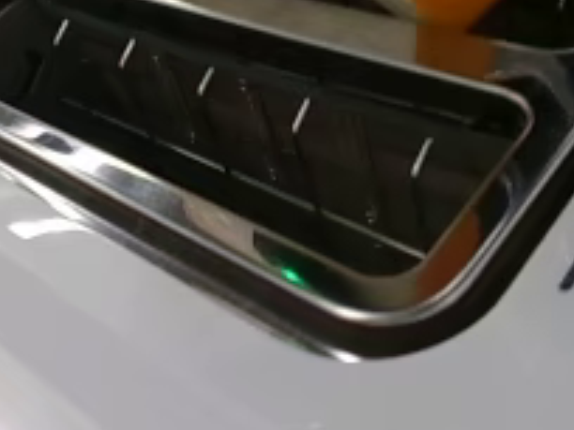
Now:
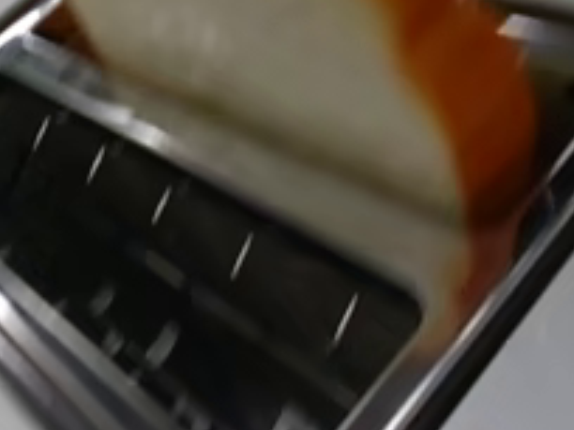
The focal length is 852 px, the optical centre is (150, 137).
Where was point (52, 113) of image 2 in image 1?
[73, 9]
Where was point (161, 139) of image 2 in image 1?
[206, 11]
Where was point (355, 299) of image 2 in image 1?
[425, 138]
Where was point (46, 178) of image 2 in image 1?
[60, 84]
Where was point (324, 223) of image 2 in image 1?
[395, 64]
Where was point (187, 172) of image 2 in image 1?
[236, 39]
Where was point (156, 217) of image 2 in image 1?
[192, 99]
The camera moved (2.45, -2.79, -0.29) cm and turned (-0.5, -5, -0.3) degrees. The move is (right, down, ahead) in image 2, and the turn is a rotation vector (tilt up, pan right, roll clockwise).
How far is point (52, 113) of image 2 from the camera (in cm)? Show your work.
Same point in image 1: (73, 9)
Lens distortion: small
Corrected for the turn = (73, 9) rotated by (0.5, 5, 0.3) degrees = (148, 2)
Disparity in y = 2 - 113 = -111 px
Pixels from centre = 2 - 137 = -135 px
Depth = (focal length × move down - pixels from centre × move ahead) / disparity = (852 × (-2.79) - (-135) × (-0.29)) / (-111) = (-2377.08 - 39.15) / (-111) = -2416.23 / (-111) = 21.8 cm
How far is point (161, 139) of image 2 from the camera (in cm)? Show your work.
Same point in image 1: (206, 11)
Lens distortion: small
Corrected for the turn = (206, 11) rotated by (0.5, 5, 0.3) degrees = (282, 3)
Disparity in y = 3 - 139 = -136 px
Pixels from centre = 3 - 137 = -134 px
Depth = (focal length × move down - pixels from centre × move ahead) / disparity = (852 × (-2.79) - (-134) × (-0.29)) / (-136) = (-2377.08 - 38.86) / (-136) = -2415.94 / (-136) = 17.8 cm
